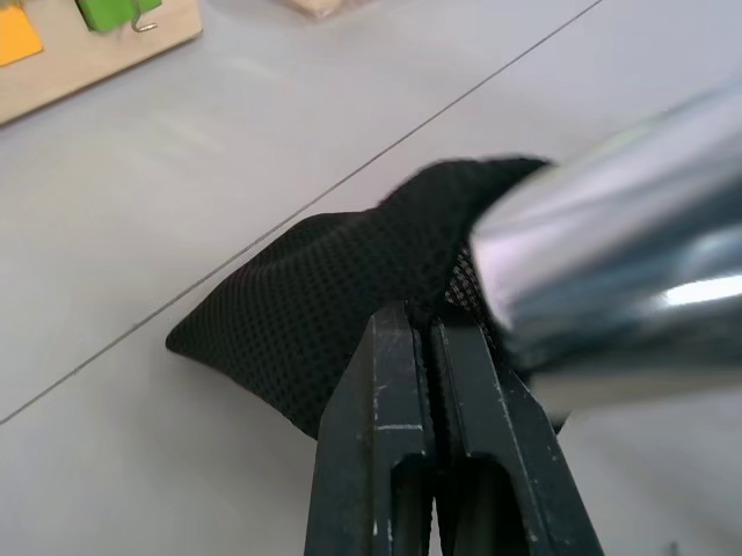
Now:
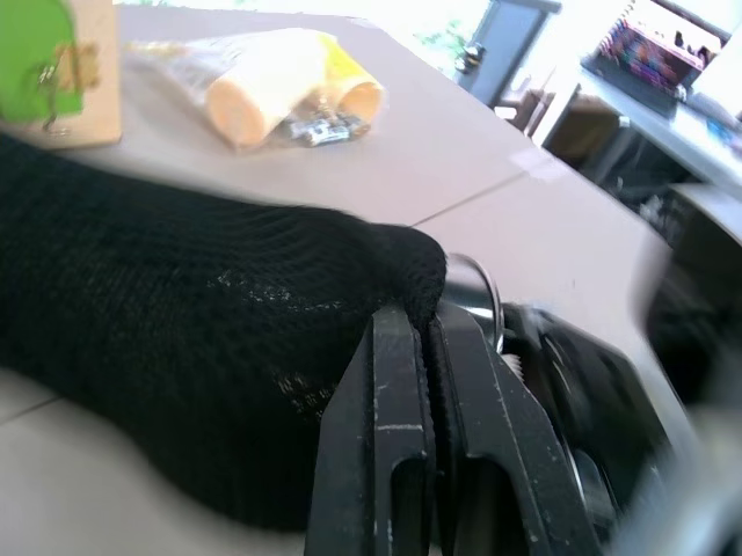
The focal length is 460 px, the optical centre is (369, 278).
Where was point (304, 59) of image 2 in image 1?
out of view
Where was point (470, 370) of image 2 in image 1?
on the gripper
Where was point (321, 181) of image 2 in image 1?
[409, 28]
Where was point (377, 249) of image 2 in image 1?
moved
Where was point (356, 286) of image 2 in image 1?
moved
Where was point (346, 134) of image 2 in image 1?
out of view
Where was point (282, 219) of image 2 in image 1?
moved
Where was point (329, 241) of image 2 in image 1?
moved
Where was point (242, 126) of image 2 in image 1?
out of view
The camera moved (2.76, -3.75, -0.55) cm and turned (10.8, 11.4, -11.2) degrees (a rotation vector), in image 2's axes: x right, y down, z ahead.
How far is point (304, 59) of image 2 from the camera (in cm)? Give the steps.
In image 1: out of view, so can't triangulate
Depth ≈ 37.0 cm
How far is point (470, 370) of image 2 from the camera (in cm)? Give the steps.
In image 1: it moves with the camera, so can't triangulate
Depth ≈ 7.1 cm
